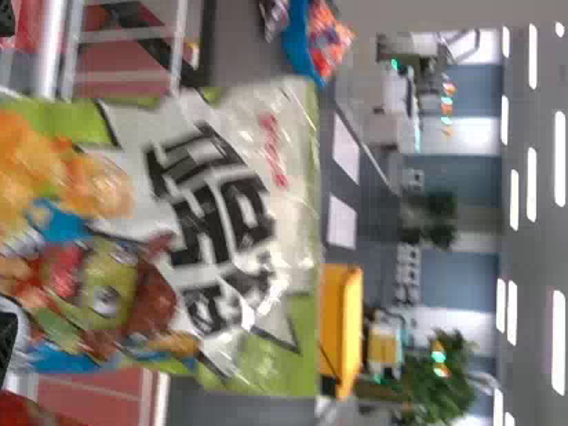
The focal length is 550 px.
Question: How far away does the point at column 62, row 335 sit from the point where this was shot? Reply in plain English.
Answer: Estimated at 0.243 m.

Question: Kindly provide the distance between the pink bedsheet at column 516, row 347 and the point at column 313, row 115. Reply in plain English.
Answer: This photo doesn't show any pink bedsheet.

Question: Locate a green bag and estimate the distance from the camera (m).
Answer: column 116, row 232, 0.247 m

